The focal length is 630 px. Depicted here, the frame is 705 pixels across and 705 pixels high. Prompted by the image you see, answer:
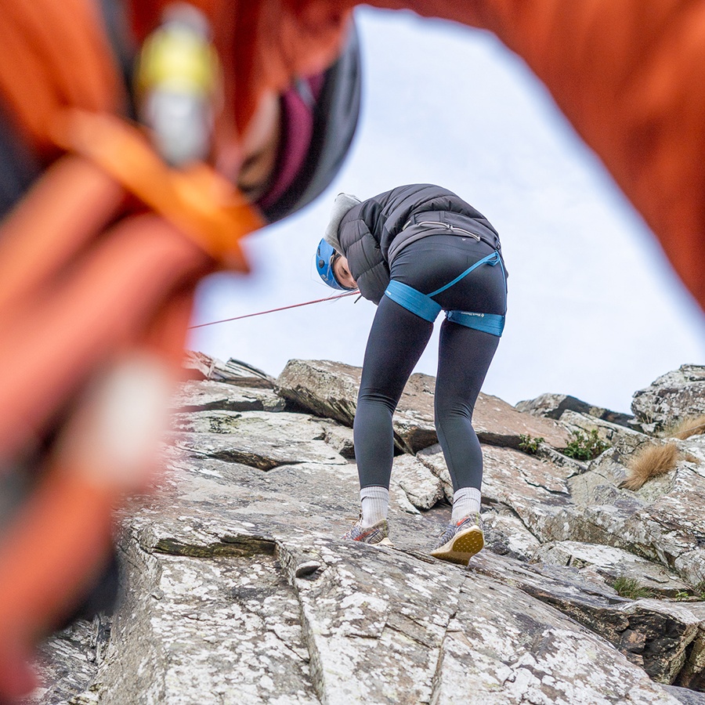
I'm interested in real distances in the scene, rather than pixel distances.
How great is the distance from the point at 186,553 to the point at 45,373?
2.02 meters

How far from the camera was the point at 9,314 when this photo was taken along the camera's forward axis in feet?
2.22

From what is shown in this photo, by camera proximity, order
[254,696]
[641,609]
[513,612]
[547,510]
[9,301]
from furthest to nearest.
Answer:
[547,510] → [641,609] → [513,612] → [254,696] → [9,301]

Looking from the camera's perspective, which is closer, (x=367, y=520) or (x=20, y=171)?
(x=20, y=171)

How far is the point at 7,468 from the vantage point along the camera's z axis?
0.68 m

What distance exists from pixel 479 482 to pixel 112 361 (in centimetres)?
247

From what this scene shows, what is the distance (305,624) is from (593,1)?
197 centimetres

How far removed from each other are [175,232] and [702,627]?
350cm

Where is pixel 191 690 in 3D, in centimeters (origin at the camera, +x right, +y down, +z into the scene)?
(-44, 92, 171)

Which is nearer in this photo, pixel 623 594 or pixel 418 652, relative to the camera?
pixel 418 652

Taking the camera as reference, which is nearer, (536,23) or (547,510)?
(536,23)

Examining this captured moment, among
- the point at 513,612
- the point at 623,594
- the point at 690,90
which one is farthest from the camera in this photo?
the point at 623,594

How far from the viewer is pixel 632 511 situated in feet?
18.8

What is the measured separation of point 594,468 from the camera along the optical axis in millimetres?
7523

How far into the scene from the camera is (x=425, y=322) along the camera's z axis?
2855 mm

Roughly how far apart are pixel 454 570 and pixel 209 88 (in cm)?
239

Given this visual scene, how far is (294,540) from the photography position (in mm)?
2596

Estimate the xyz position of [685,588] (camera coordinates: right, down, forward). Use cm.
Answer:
(247, 175, 468)

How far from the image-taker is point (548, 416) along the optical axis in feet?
39.1

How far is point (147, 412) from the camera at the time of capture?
2.50 feet

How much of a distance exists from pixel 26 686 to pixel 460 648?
1643 millimetres

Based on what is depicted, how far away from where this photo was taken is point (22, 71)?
0.71 metres

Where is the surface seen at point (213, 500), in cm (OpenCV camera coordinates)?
(-86, 91, 390)
